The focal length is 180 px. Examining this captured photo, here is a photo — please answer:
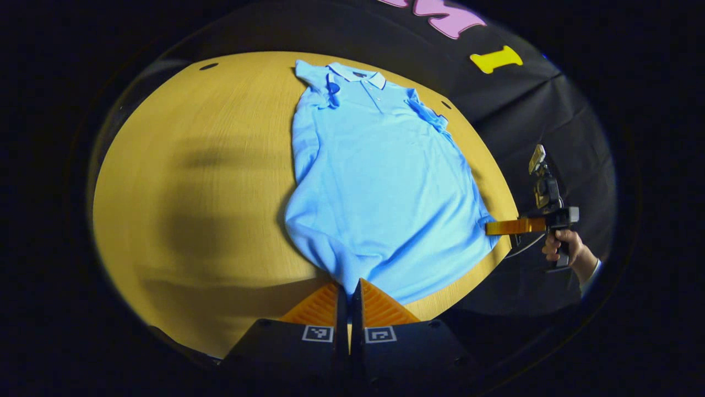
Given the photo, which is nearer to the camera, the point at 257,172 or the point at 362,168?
the point at 257,172

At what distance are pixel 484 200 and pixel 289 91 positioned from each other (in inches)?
18.85

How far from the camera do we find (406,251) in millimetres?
181

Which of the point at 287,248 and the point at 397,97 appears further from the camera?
the point at 397,97

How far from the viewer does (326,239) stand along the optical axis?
14.2 centimetres

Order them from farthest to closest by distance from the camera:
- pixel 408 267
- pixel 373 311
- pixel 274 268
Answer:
pixel 408 267, pixel 274 268, pixel 373 311

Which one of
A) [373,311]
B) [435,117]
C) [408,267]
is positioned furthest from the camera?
[435,117]

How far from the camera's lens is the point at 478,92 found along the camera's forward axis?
1.698ft

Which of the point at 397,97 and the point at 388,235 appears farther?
the point at 397,97

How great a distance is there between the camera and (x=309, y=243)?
138mm

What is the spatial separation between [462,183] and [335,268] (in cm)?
29.9

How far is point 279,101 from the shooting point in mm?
209

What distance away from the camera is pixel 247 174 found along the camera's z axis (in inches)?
5.93

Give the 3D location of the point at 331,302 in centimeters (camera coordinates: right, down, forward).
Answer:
(-1.4, 7.5, 9.9)

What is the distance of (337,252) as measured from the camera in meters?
0.14

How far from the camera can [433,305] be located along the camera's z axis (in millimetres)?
176

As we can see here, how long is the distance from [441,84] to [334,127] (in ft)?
2.26

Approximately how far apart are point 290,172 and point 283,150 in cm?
3.4

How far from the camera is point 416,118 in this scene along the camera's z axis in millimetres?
329

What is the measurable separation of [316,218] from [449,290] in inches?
8.56

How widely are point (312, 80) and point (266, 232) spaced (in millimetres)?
299

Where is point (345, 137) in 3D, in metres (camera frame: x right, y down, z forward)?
(-0.009, -0.096, 0.216)

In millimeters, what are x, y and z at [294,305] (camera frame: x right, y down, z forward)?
(-49, 99, 120)
